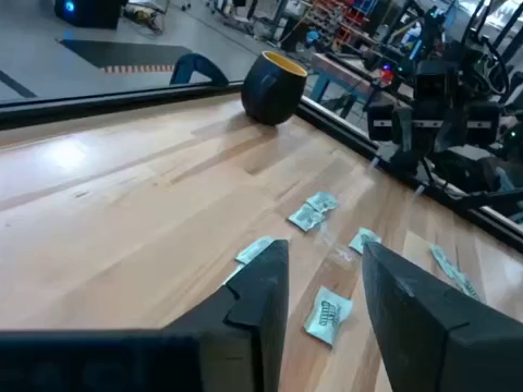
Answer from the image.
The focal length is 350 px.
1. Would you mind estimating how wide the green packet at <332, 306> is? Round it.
3 cm
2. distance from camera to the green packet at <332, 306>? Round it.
33 cm
